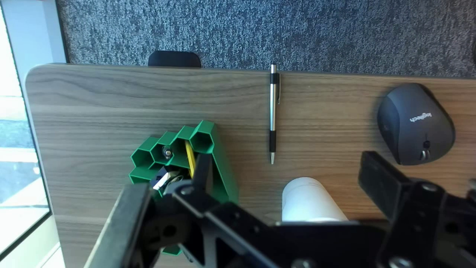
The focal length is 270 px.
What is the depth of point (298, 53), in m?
1.00
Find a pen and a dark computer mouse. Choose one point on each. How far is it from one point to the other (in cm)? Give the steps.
Pen: pixel (275, 85), depth ≈ 32.2 cm
Dark computer mouse: pixel (414, 120), depth ≈ 29.5 cm
Offset in the image plane ≈ 15.2 cm
Depth offset = 32.2 − 29.5 = 2.7 cm
Total distance = √(offset in the image plane² + depth offset²) = √(15.2² + 2.7²) = 15.4 cm
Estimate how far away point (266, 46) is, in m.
1.00
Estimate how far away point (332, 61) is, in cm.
100.7
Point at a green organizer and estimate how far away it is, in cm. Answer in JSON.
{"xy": [149, 160], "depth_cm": 34.0}
